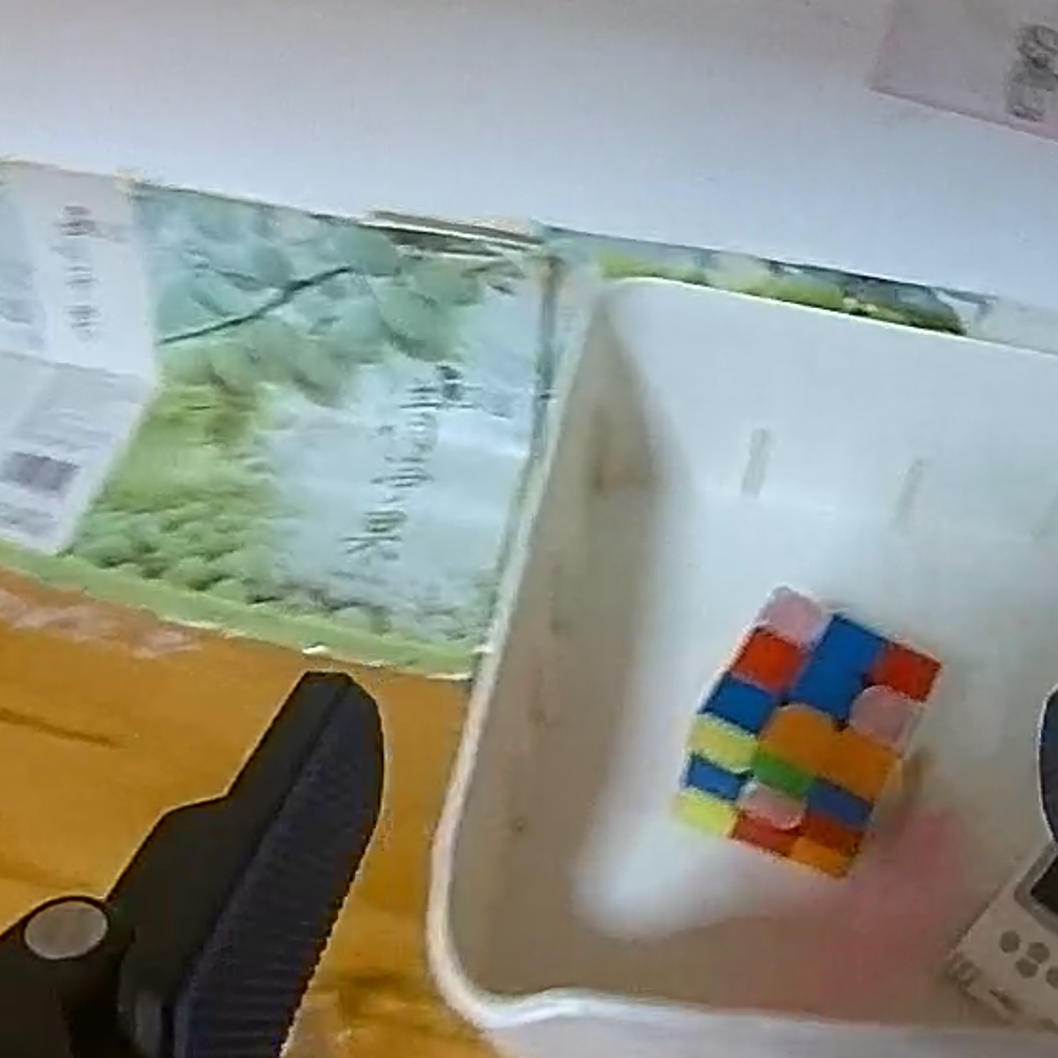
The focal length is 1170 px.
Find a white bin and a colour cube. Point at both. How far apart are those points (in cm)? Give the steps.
White bin: at (1039, 521), depth ≈ 43.6 cm
Colour cube: at (796, 743), depth ≈ 30.0 cm
Gap in the image plane ≈ 11.4 cm
Depth gap = 43.6 - 30.0 = 13.6 cm
Total distance = √(gap in the image plane² + depth gap²) = √(11.4² + 13.6²) = 17.7 cm
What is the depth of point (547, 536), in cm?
33.1
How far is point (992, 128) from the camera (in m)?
0.35
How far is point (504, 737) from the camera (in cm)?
28.6
